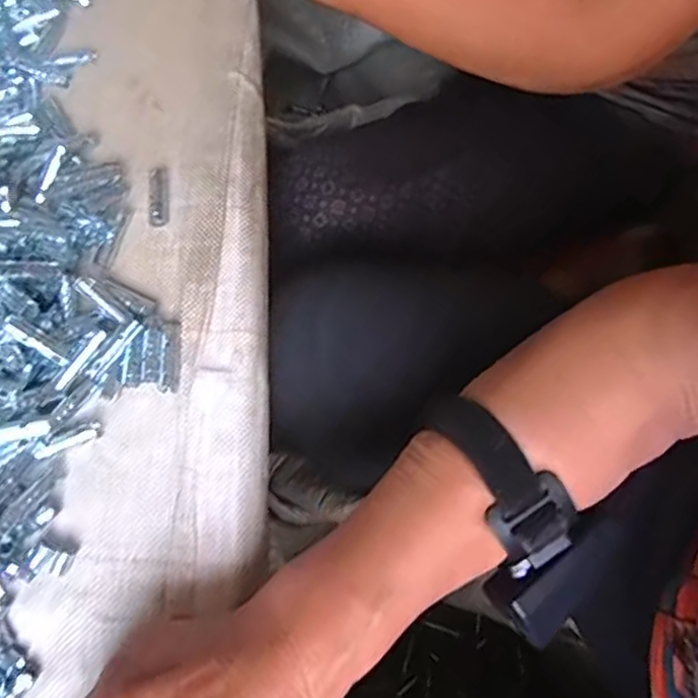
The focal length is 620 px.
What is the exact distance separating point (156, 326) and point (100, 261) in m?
0.060

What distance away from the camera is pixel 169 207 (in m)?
0.389

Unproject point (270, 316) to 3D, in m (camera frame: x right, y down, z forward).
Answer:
(-0.049, -0.021, 0.380)

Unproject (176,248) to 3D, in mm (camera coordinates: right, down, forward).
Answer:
(-109, -64, 382)

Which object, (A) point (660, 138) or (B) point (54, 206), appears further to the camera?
(A) point (660, 138)

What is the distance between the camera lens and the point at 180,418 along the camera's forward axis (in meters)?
0.353

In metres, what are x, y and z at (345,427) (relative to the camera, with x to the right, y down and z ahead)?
(-0.003, 0.047, 0.392)

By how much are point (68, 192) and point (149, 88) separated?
10.8cm

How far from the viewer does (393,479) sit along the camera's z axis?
0.292 meters

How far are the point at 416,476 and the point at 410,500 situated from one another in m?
0.011

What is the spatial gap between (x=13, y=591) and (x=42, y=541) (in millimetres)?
27

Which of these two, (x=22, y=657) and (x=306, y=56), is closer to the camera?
(x=22, y=657)

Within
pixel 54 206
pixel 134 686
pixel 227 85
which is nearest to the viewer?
pixel 134 686

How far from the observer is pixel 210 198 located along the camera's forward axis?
387mm

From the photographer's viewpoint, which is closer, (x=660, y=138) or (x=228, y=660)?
(x=228, y=660)

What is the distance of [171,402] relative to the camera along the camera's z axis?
355mm

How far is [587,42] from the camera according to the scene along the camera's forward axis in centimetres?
37.4

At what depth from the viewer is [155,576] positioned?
0.330 m

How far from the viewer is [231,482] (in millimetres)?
344

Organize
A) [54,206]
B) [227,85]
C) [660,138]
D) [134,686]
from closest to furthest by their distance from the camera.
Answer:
[134,686]
[54,206]
[227,85]
[660,138]

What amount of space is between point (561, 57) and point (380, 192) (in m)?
0.147

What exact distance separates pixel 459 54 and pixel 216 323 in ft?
0.785

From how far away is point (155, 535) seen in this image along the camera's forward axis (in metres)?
0.337
